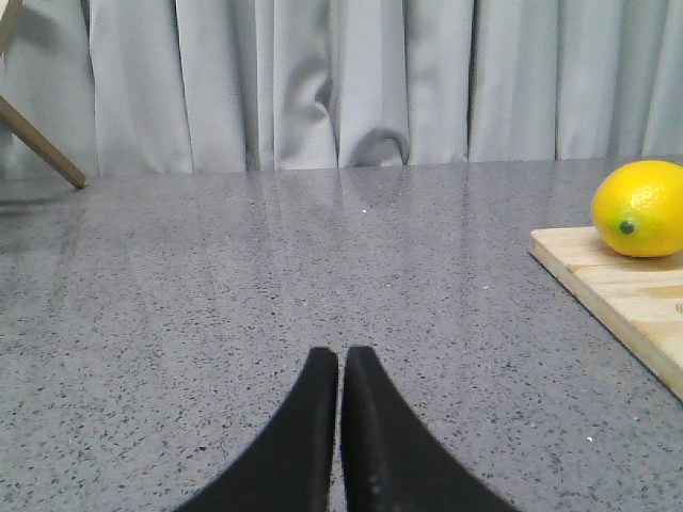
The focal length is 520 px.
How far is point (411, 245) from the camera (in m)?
0.451
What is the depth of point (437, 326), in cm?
32.1
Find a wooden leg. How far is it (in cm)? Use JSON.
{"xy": [43, 144], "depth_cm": 59.6}
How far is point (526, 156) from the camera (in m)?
0.737
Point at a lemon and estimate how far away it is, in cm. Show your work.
Location: (639, 208)
Edges: (637, 161), (637, 256)
Span in the image = 256 - 161 = 95 px
Physical span ≈ 6.4 cm
Depth = focal length * physical span / span in the image = 520 * 6.4 / 95 = 35.0 cm
